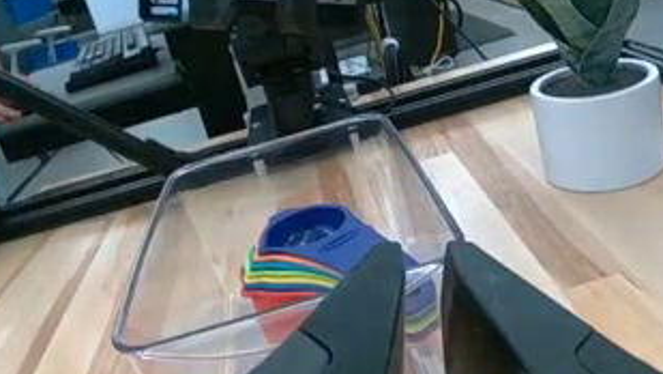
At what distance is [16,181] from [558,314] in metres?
0.98

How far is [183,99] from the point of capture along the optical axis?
3.745 ft

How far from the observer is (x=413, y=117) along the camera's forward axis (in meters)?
0.78

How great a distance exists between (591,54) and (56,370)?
44.2 centimetres

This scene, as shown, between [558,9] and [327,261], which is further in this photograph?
[558,9]

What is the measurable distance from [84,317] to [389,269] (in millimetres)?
512

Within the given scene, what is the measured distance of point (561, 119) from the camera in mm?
508

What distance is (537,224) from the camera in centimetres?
49.7

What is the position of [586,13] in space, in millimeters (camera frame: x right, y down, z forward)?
(181, -123, 480)

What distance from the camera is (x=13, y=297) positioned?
0.63 metres

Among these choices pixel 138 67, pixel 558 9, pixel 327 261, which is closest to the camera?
pixel 327 261

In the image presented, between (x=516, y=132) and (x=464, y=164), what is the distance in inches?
2.95

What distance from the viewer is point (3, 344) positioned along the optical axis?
0.55 m

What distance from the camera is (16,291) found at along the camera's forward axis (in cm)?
64.5

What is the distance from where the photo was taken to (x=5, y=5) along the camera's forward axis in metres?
4.28

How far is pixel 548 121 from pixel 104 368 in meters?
0.36

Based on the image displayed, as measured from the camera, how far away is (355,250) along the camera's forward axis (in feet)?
1.22

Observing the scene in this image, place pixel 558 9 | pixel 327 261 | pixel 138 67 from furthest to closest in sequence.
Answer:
pixel 138 67
pixel 558 9
pixel 327 261

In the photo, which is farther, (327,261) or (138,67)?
(138,67)

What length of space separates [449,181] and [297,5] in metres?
0.20

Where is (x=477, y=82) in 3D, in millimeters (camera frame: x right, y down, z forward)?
(174, -124, 816)

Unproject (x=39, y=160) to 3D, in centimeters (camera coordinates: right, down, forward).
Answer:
(-45.2, -4.3, 109.3)
